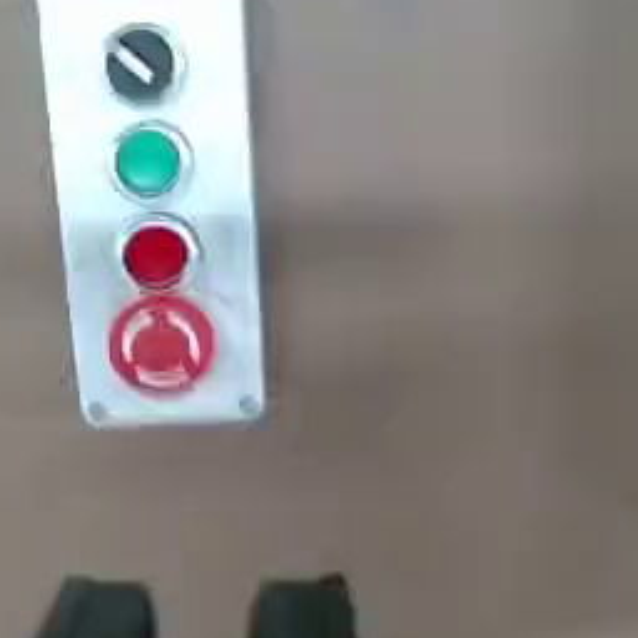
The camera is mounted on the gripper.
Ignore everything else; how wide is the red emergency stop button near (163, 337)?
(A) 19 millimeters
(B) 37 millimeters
(B)
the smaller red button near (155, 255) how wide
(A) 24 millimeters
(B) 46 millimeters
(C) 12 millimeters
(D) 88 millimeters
(A)
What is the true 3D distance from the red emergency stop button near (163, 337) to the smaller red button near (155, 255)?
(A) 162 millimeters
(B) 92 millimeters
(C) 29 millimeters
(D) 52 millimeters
(C)
